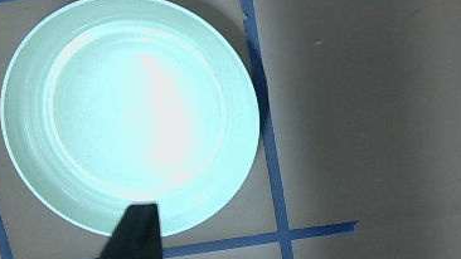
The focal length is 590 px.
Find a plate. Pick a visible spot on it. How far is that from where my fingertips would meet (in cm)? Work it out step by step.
Where the fingertips would meet: at (336, 218), depth ≈ 15.9 cm
Plate: at (130, 103), depth ≈ 46.8 cm
Ahead = object depth - fingertip depth = 46.8 - 15.9 = 30.9 cm
Right of the fingertips ≈ -14.1 cm
Down from the fingertips ≈ -1.6 cm
Total distance = sqrt(ahead^2 + right^2 + down^2) = sqrt(30.9^2 + (-14.1)^2 + (-1.6)^2) = 34.0 cm
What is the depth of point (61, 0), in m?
0.451
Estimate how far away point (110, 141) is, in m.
0.475
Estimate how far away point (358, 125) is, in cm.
48.2
